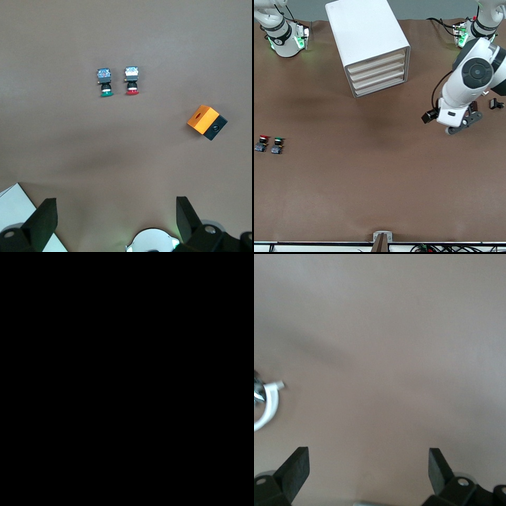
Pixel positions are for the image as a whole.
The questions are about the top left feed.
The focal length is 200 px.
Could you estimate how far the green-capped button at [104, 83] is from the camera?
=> About 59.4 cm.
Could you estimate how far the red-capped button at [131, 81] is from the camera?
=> About 58.9 cm.
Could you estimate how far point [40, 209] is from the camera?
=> About 13.1 cm.
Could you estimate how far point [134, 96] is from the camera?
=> About 61.6 cm.
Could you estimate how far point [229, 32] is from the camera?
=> About 57.0 cm.
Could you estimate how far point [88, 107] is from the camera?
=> About 62.7 cm.
